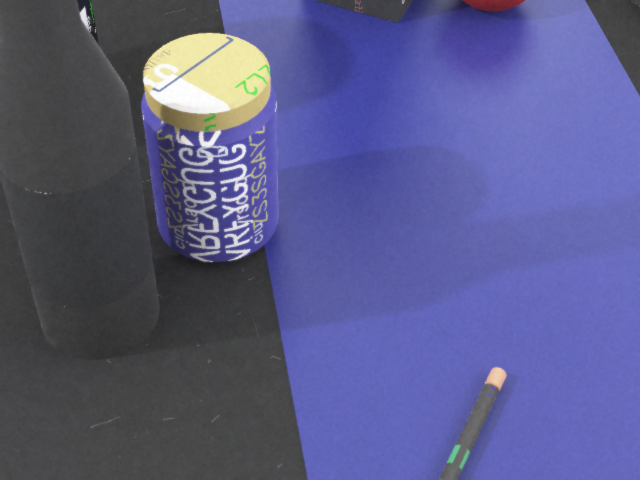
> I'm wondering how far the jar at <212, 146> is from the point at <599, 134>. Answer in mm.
261
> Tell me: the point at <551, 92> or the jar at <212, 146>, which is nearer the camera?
jar at <212, 146>
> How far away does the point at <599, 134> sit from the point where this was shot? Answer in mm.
665
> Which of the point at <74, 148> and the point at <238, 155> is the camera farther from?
point at <238, 155>
